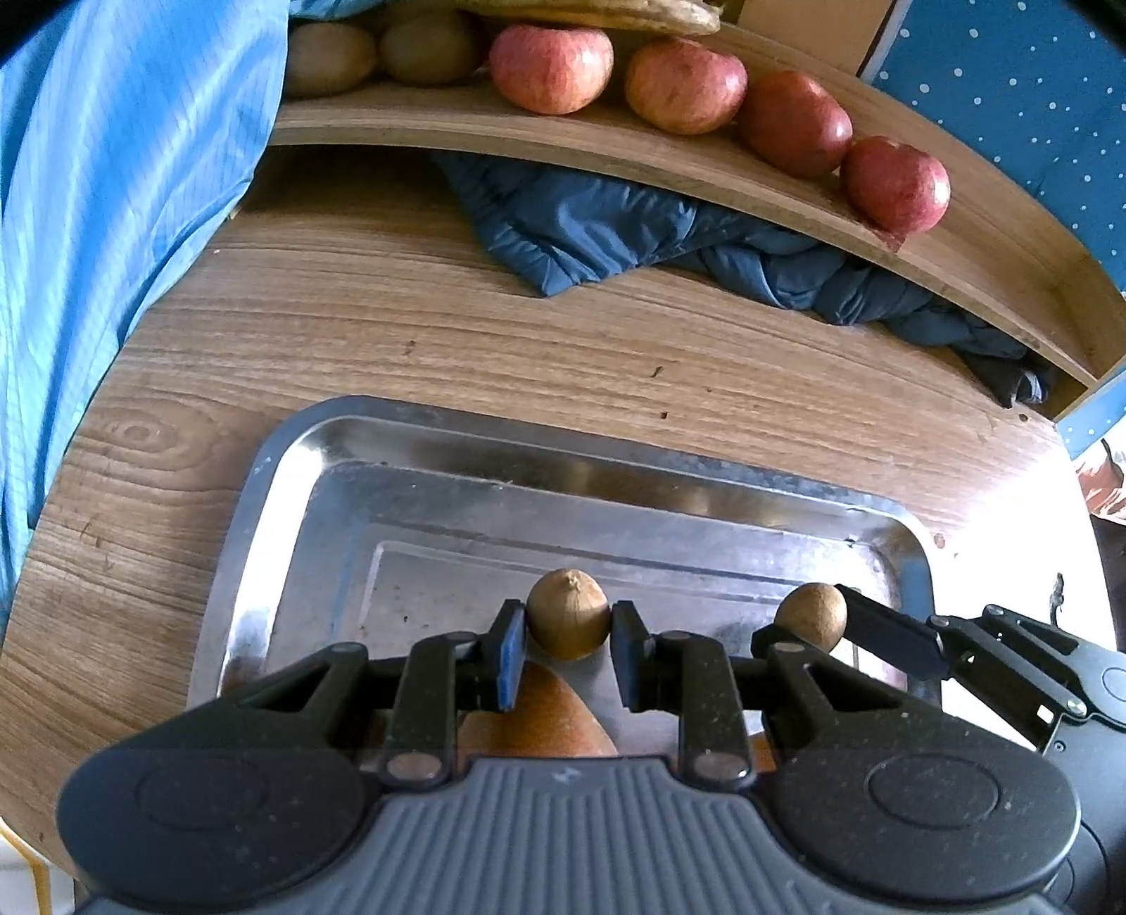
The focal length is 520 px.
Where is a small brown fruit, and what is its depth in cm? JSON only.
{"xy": [566, 611], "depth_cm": 14.1}
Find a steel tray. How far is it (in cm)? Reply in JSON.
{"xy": [295, 457], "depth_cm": 17.6}
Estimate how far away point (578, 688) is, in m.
0.172
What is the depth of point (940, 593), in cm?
20.0
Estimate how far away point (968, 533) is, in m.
0.238
